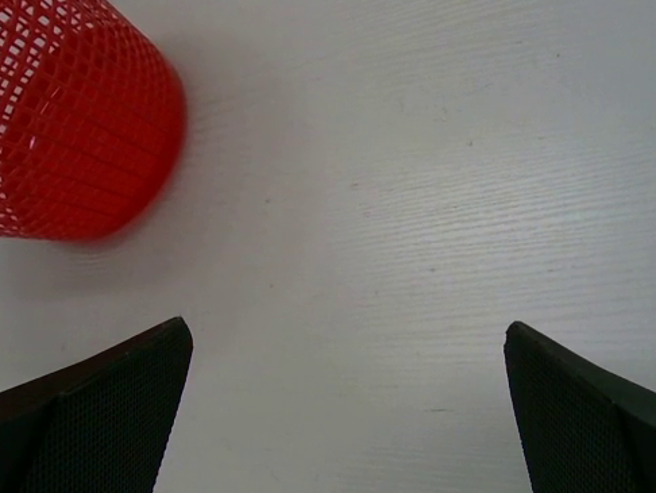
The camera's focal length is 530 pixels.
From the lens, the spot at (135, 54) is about 0.370 meters away.
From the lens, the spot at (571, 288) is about 0.271 meters away.
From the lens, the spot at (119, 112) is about 0.354 meters away.
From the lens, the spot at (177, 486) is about 0.351 meters away.
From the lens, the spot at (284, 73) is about 0.385 meters away.
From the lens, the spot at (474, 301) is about 0.292 meters away.
